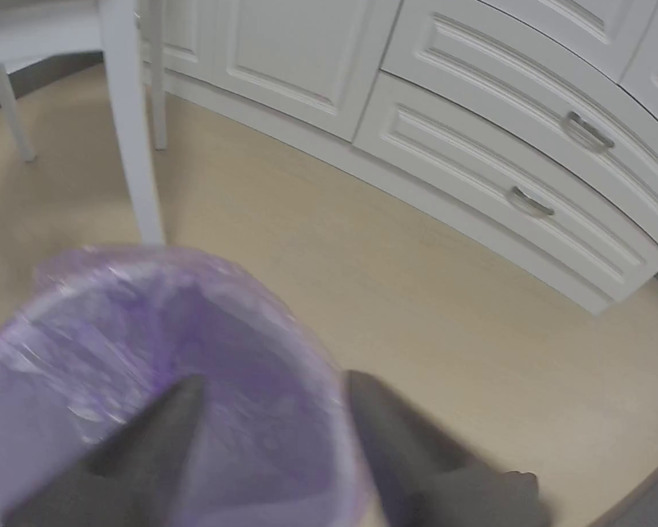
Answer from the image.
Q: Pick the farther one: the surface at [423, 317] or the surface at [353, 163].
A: The surface at [353, 163]
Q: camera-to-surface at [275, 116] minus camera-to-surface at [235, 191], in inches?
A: ~3.9 inches
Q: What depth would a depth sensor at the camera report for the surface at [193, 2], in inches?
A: ~19.1 inches
